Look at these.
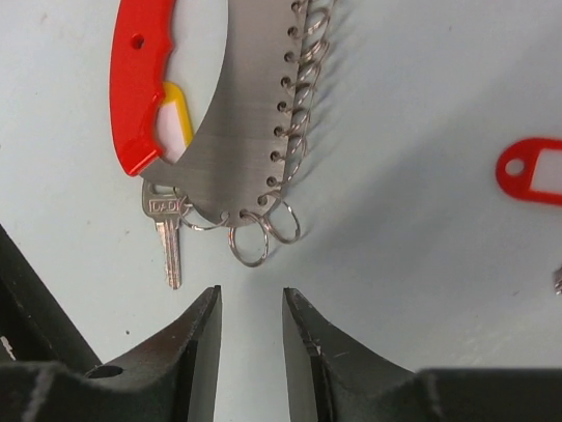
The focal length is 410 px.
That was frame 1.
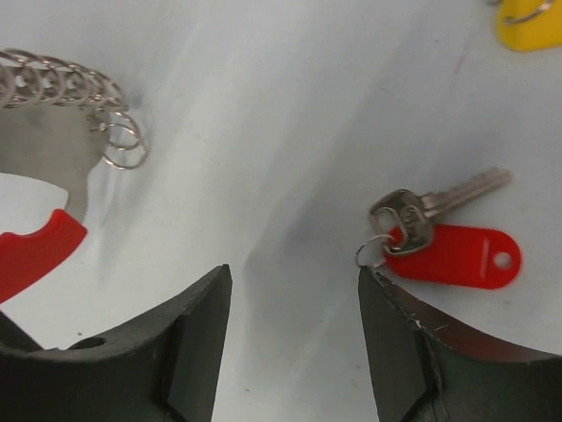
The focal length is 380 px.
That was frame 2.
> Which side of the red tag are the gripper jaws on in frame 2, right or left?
Left.
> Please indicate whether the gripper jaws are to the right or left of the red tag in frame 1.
Left.
